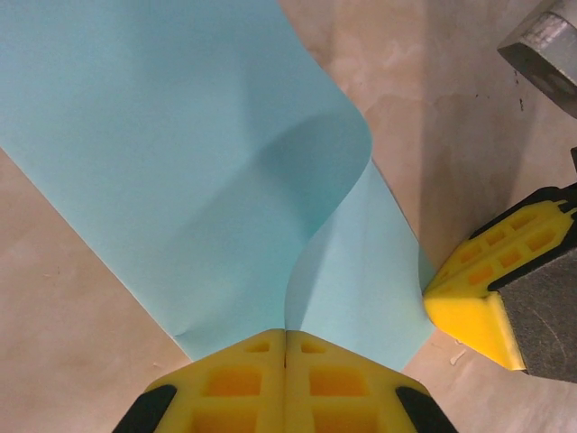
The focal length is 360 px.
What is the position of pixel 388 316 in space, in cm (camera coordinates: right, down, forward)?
(4.4, 4.0, 14.7)

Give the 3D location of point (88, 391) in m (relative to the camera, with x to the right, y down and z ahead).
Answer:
(-0.057, 0.050, 0.103)

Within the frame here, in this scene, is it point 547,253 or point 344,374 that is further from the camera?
point 547,253

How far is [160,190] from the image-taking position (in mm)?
110

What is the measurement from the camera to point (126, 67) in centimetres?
10.5

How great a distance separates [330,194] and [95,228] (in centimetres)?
8.1

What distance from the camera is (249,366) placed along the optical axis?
73mm

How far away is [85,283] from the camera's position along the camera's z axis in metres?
0.10

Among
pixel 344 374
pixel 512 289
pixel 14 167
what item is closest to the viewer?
pixel 344 374

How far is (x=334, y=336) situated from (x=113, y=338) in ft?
0.26

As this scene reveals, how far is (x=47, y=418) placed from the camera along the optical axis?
98 millimetres

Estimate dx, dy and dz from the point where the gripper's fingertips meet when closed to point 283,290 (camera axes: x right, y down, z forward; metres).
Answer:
(0.000, -0.009, 0.033)

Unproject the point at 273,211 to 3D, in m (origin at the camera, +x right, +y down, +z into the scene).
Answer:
(-0.003, -0.003, 0.126)

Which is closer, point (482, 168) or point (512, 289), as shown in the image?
point (512, 289)

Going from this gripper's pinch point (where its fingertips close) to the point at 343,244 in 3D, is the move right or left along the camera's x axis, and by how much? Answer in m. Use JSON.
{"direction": "right", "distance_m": 0.023}

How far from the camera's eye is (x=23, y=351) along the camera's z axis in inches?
3.78

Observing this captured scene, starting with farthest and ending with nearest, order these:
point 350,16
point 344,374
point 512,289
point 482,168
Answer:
point 482,168, point 350,16, point 512,289, point 344,374

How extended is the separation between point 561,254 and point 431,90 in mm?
86

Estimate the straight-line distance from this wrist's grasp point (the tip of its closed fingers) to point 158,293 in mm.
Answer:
44

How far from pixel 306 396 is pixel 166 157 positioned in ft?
0.27

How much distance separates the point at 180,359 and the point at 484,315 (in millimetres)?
105

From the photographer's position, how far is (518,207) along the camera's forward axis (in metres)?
0.15

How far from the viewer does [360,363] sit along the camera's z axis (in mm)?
73

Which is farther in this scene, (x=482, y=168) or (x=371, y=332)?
(x=482, y=168)

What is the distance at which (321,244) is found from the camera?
0.13 meters

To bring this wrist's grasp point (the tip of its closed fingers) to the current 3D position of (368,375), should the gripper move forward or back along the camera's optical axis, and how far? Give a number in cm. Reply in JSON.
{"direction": "back", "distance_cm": 2.5}

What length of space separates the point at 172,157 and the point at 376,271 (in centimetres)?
9.0
